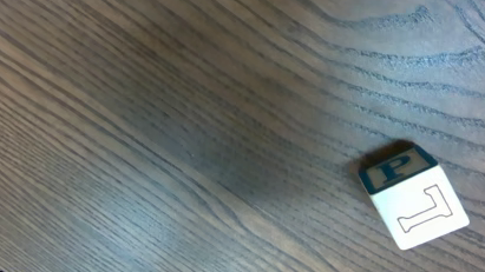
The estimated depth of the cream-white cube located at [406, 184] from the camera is 156 millimetres.
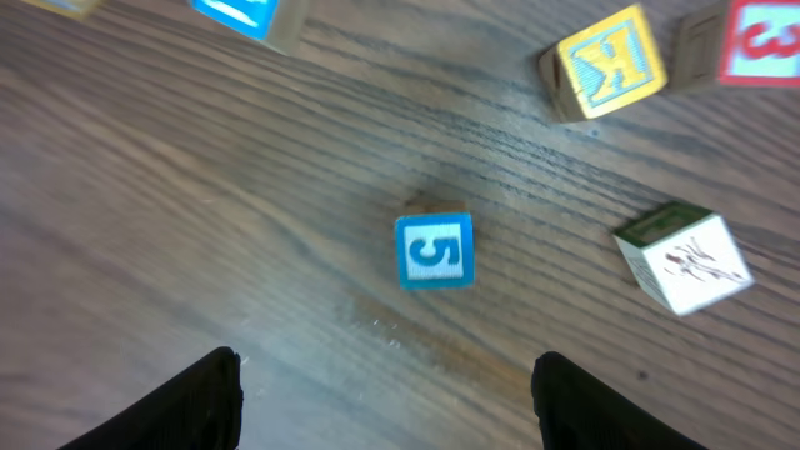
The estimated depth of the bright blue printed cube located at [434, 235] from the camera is 161 millimetres.
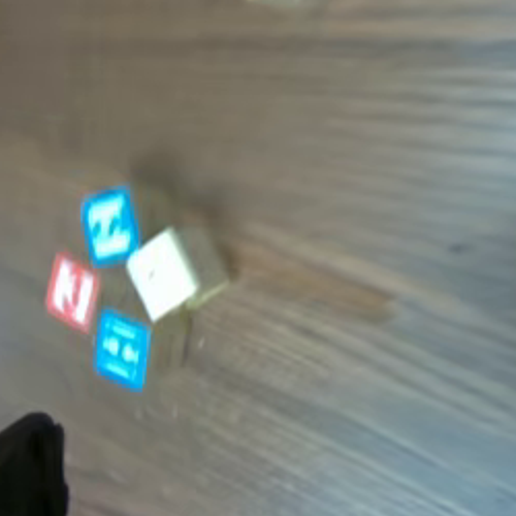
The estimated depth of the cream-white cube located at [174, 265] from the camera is 294 millimetres.
